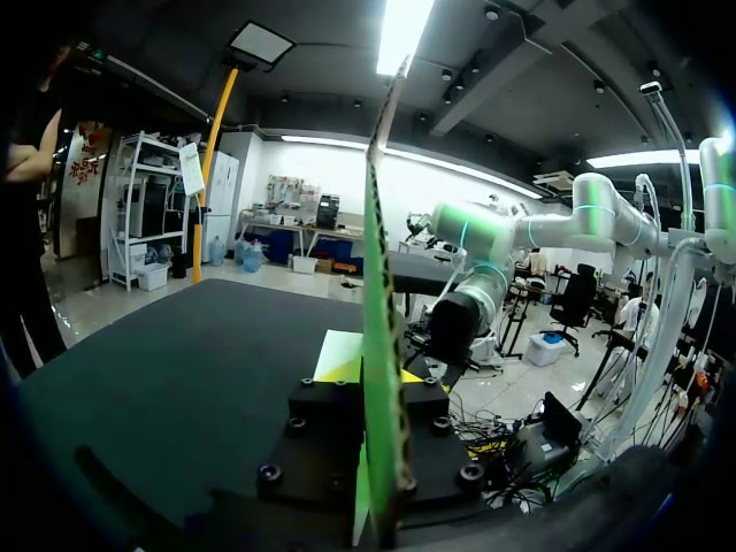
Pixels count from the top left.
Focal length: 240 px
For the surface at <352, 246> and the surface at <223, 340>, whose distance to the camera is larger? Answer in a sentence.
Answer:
Depth comparison of the surface at <352, 246> and the surface at <223, 340>: the farther is the surface at <352, 246>.
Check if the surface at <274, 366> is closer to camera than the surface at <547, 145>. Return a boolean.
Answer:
True
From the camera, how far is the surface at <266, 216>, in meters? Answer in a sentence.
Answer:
The distance between the lens and the surface at <266, 216> is 4.27 m.
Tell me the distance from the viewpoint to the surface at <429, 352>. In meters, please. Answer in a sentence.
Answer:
The z-distance from the camera to the surface at <429, 352> is 0.34 m.
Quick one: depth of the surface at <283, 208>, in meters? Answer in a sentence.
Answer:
The camera is separated from the surface at <283, 208> by 4.70 m.
